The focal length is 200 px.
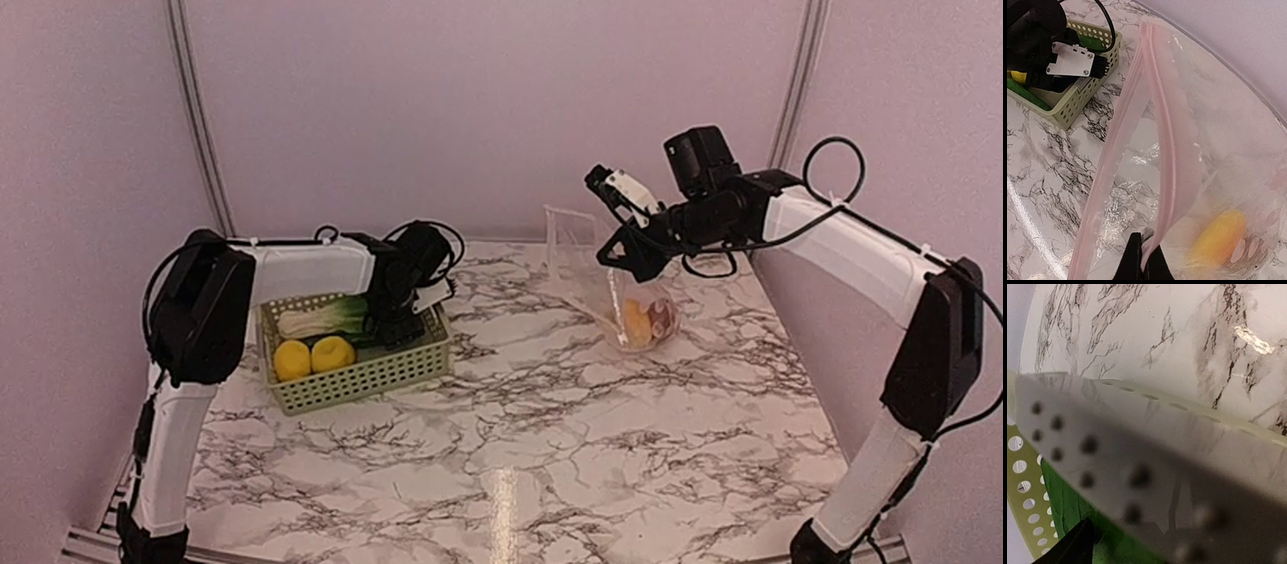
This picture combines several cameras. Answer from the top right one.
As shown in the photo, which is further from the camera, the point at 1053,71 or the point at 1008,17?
the point at 1053,71

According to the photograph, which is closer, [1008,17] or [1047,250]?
[1008,17]

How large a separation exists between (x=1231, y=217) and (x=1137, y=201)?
0.164 metres

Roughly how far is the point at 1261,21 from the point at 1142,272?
0.434 meters

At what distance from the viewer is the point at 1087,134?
0.355 metres

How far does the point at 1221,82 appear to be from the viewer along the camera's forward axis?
1.327 ft

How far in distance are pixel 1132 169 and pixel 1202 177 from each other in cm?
12.2

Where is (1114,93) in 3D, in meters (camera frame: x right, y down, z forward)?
(-0.065, -0.092, 0.389)

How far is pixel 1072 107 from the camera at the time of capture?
12.61 inches

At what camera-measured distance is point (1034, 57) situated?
238mm

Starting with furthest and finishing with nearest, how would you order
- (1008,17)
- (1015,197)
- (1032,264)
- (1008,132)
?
(1008,132) > (1015,197) > (1032,264) > (1008,17)

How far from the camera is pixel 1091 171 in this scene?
12.97 inches

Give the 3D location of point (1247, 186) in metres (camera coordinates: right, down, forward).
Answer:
(0.183, 0.085, 0.331)

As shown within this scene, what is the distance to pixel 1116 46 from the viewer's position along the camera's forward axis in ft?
1.156

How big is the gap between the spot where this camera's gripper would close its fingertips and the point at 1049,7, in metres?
0.235

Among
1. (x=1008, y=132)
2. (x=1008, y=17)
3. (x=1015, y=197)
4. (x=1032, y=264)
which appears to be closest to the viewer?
(x=1008, y=17)

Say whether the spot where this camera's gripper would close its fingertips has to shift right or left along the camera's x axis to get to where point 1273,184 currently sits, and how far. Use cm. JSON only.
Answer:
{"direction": "right", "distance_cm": 24.8}

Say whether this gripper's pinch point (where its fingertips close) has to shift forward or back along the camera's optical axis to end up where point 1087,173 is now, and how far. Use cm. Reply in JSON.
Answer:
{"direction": "forward", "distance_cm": 23.4}

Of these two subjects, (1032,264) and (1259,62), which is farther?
(1259,62)

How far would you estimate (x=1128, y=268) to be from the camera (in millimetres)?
64

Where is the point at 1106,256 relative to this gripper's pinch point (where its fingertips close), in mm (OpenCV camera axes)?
(-60, 137, 191)

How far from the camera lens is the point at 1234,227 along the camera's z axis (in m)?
0.298

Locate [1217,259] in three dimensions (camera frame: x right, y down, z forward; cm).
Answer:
(11.9, 19.7, 28.0)

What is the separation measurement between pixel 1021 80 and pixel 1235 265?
0.538m

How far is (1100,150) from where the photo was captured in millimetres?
343

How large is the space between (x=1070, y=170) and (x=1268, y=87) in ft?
1.466

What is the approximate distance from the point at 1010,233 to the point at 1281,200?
1.679ft
